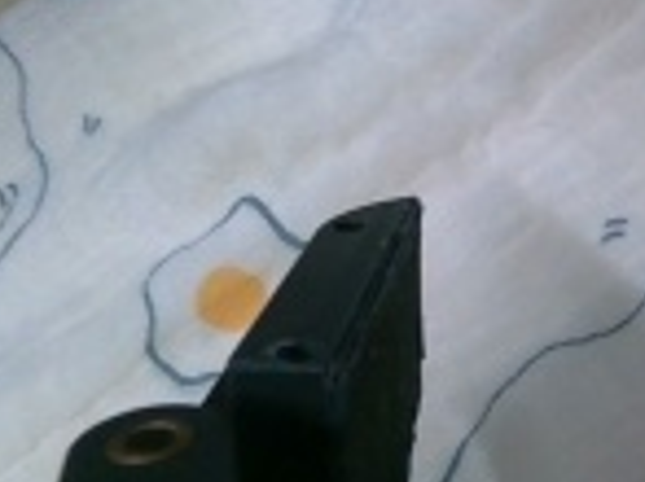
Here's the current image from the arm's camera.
1. How far away does the cloth at (383, 111) sit from the point where this was shot? [cm] No need to be exact. Number only.
14
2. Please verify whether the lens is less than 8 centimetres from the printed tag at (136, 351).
printed tag not found
